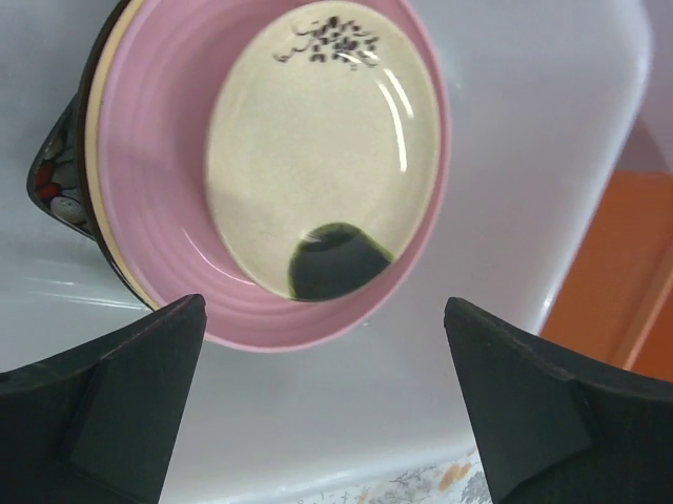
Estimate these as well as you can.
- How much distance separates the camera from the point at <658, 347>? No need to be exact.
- 589 mm
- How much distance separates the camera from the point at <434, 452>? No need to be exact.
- 264 mm
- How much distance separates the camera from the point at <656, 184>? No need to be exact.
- 354 mm
